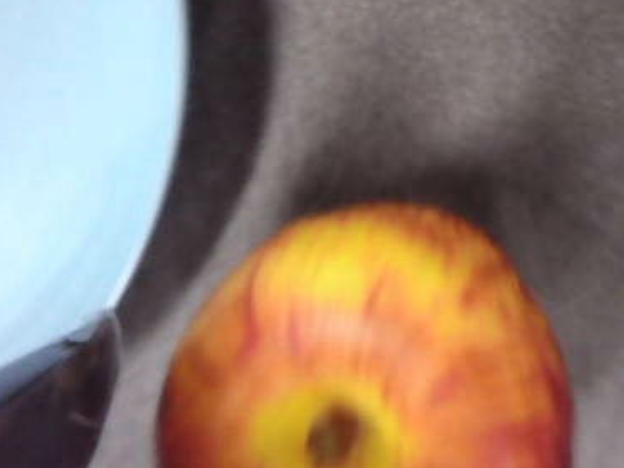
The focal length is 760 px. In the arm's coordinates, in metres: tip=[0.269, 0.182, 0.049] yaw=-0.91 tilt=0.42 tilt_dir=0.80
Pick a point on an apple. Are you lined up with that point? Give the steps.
Apple: pixel (364, 379)
Where the gripper would land: (384, 337)
Gap right in the picture: about -0.002 m
Gap up in the picture: about -0.002 m
Picture right, in the arm's axes = (cos(yaw), sin(yaw)) = (cos(-0.91), sin(-0.91)) = (0.614, -0.790)
Picture up, in the arm's axes = (-sin(yaw), cos(yaw)) = (0.790, 0.614)
Move = gap right * picture right + gap up * picture up = -0.002 * (0.614, -0.790) + (-0.002) * (0.790, 0.614) = (-0.003, 0.000) m
Goal = tip + move = (0.269, 0.182) + (-0.003, 0.000) = (0.266, 0.182) m
Length of the move = sqrt((-0.003)^2 + 0.000^2) = 0.003 m
Lined up (within 0.02 m)? 0.003 < 0.02, so yes
